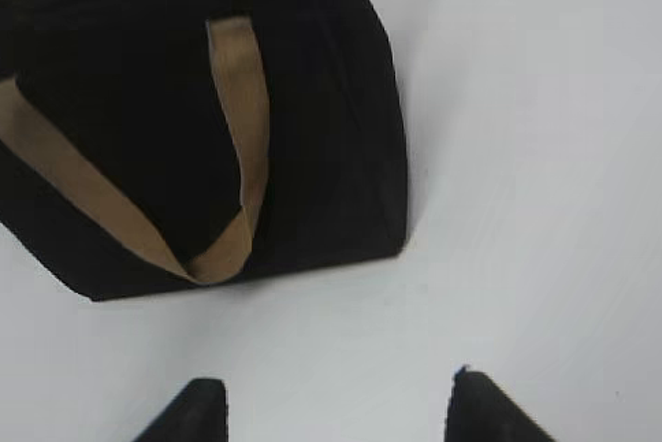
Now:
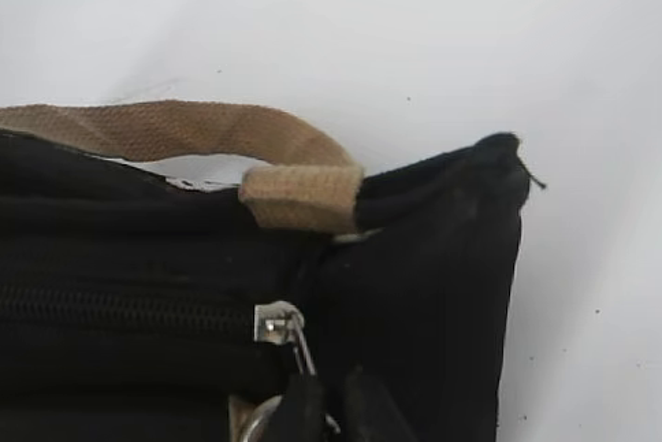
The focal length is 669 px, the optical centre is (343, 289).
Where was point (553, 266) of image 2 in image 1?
[459, 89]
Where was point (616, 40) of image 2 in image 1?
out of view
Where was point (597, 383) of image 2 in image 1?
[498, 147]
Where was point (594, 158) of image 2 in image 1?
[473, 26]
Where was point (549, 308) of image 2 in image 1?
[461, 113]
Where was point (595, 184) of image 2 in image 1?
[477, 39]
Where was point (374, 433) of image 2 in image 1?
on the gripper
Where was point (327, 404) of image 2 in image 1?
on the gripper
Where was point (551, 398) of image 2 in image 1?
[472, 163]
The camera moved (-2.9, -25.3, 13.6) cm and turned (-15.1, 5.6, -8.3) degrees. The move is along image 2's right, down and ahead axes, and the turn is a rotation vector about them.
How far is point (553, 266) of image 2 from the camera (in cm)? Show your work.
Match in image 1: (459, 89)
Lens distortion: small
Without the rotation = (459, 89) rotated by (15.1, -5.6, 8.3) degrees = (446, -102)
Disparity in y = -102 - 266 = -368 px
Pixels from centre = -102 - 289 = -391 px
Depth = (focal length × move down - pixels from centre × move ahead) / disparity = (669 × (-25.3) - (-391) × 13.6) / (-368) = (-16925.7 - (-5317.6)) / (-368) = -11608.1 / (-368) = 31.5 cm
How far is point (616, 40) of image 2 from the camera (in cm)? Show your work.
Match in image 1: out of view, so can't triangulate
Depth ≈ 32.0 cm
